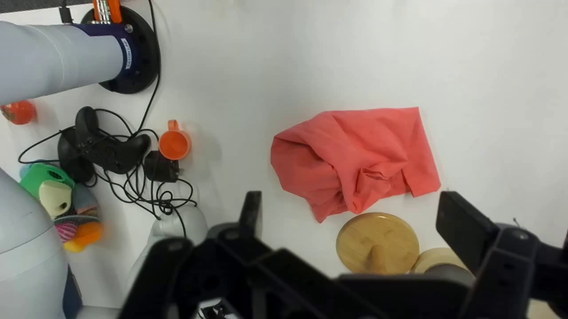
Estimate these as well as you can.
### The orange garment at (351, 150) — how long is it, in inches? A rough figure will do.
Probably 10in.

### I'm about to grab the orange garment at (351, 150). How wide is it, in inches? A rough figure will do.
That'd be about 7in.

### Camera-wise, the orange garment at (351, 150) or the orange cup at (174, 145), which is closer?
The orange garment is closer.

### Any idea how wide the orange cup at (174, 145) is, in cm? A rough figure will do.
It's about 6cm across.

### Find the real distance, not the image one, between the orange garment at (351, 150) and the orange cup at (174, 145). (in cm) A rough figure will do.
Straight line: 35cm.

